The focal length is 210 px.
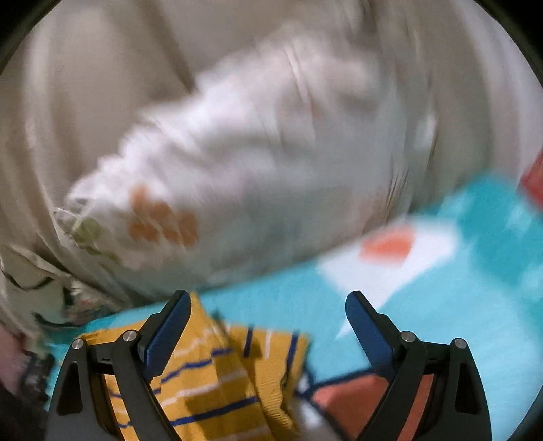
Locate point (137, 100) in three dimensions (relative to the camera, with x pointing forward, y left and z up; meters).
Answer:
(0.160, 0.144, 0.145)

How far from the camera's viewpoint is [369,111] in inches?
5.59

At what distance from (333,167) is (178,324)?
0.532ft

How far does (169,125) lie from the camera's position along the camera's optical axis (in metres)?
0.162

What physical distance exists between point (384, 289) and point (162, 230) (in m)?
0.213

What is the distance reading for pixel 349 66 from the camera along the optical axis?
123 millimetres

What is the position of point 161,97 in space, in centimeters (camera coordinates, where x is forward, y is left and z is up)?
(16.6, 11.4, 14.3)

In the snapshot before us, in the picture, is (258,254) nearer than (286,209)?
No

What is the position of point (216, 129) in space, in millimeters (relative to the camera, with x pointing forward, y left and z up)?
(146, 41, 81)

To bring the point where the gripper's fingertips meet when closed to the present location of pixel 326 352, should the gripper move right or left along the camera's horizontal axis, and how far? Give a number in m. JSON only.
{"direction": "right", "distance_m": 0.046}

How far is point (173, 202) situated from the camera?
0.167 m

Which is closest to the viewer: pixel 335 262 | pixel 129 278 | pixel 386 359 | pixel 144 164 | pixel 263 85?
pixel 386 359

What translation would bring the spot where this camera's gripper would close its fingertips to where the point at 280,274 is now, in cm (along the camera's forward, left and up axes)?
(10.2, -1.3, -1.1)

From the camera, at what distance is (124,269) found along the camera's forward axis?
0.223 m

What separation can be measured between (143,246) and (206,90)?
17.2cm

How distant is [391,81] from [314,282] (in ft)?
0.704

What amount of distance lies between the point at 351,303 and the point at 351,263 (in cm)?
11.1

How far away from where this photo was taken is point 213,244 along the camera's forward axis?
20.1 cm

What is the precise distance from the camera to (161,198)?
0.542 feet

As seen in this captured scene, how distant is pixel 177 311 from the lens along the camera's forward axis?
0.089 metres

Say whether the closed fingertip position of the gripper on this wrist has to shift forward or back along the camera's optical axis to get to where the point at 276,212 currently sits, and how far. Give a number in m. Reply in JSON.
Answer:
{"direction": "forward", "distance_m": 0.056}

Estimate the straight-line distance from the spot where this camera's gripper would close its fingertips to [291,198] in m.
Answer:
0.084

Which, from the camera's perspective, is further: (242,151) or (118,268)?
(118,268)

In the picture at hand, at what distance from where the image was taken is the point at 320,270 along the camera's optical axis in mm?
213

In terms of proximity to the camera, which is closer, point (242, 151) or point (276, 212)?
point (242, 151)

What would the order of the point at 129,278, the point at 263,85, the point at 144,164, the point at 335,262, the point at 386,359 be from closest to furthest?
the point at 386,359
the point at 263,85
the point at 144,164
the point at 335,262
the point at 129,278

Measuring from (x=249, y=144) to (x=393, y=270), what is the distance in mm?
168
